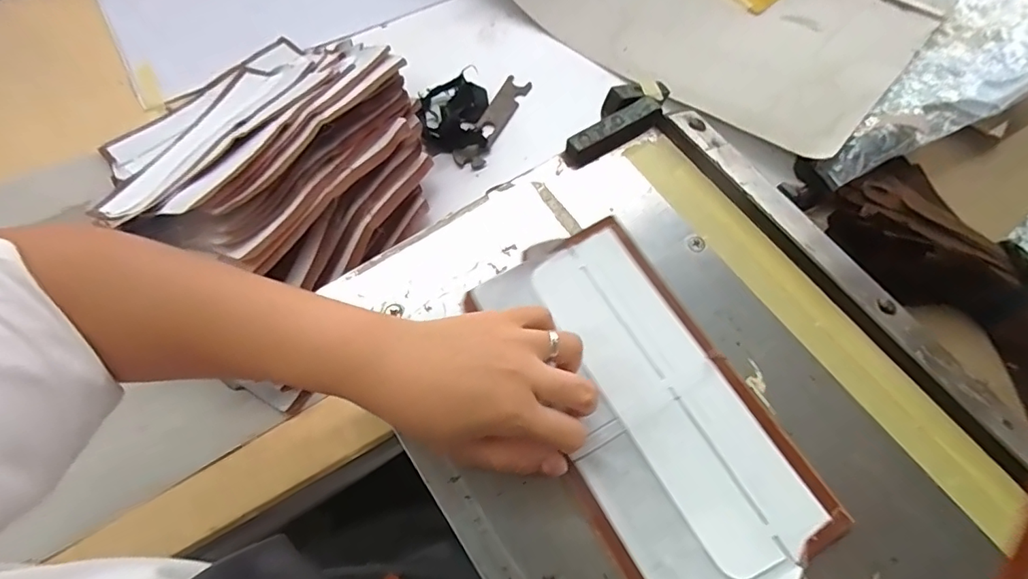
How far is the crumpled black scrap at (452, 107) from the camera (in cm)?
55.8
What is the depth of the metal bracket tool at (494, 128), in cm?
56.7
